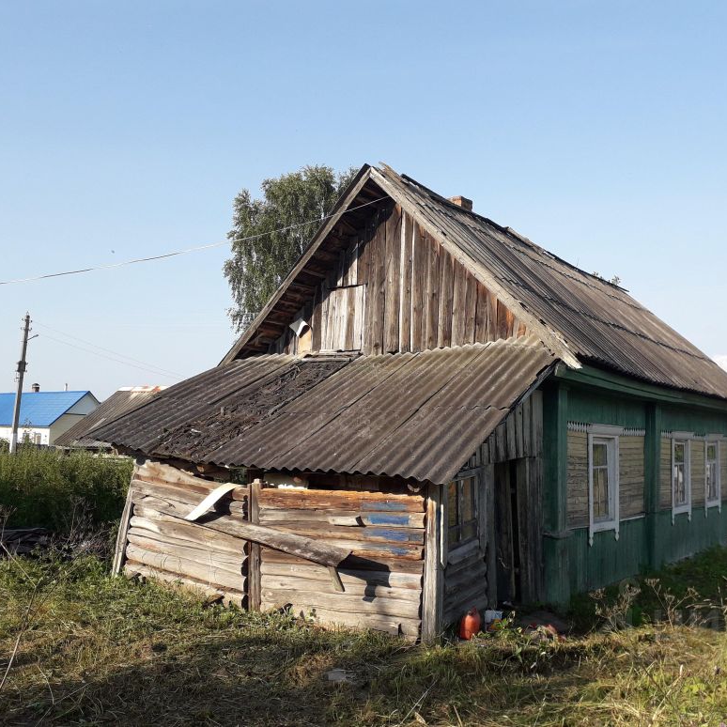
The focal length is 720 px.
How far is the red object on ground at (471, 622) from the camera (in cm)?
789.8
